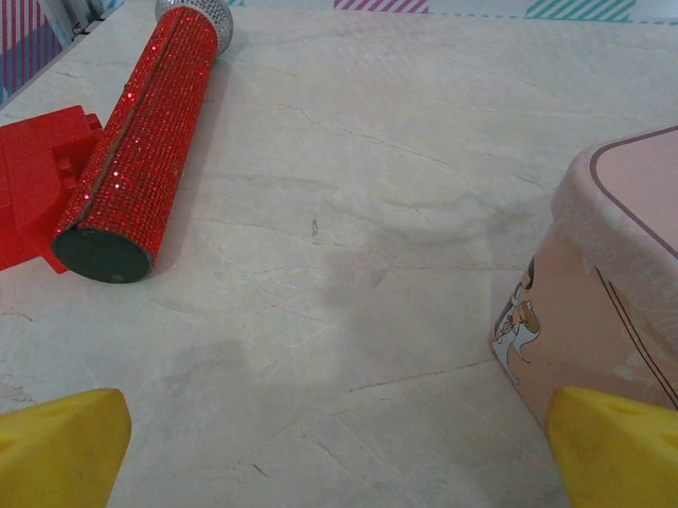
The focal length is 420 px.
Report the depth value at the surface at (83, 354).
16.2 centimeters.
Report the depth value at the surface at (346, 121).
25.8 centimeters.
Report the depth value at the surface at (260, 357).
16.1 centimeters.
